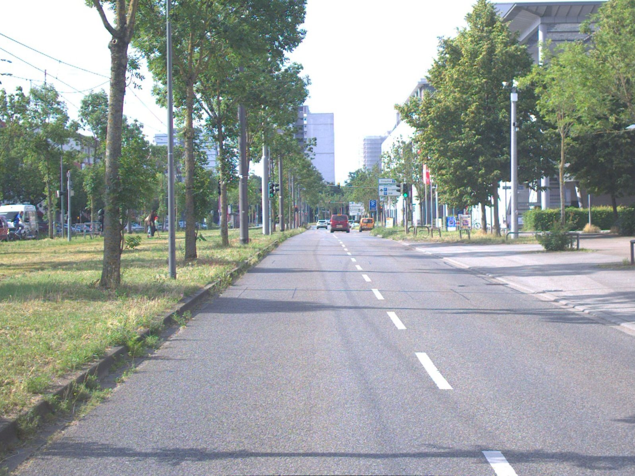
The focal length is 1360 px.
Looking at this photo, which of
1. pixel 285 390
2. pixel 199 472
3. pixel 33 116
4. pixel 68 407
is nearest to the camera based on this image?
pixel 199 472

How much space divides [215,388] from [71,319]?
5.03 m

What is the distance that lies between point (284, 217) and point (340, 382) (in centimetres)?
6522

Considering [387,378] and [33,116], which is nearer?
[387,378]

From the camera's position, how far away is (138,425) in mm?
9548

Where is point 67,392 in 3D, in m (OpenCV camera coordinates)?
(-1.89, 1.16, 10.27)

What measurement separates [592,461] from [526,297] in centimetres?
1649

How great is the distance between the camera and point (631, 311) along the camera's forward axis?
811 inches

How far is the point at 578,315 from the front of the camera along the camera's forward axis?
67.3ft

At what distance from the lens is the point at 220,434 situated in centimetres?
938

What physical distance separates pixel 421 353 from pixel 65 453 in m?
6.72

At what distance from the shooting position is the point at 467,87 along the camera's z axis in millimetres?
63566

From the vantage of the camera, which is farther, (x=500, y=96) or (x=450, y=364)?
(x=500, y=96)

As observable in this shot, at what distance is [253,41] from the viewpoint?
1265 inches

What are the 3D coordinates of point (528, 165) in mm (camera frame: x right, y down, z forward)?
(9674, -3308, 62270)

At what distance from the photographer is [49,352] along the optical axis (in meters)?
12.3

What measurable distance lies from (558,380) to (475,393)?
4.43 feet

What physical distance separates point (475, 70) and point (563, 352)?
163 ft

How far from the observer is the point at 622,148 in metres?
64.1

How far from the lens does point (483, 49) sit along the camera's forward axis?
2498 inches

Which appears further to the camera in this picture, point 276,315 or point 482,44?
point 482,44

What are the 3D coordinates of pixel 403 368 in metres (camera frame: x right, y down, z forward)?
(0.84, 1.26, 13.19)

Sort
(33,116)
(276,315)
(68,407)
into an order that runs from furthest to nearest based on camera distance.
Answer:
(33,116)
(276,315)
(68,407)
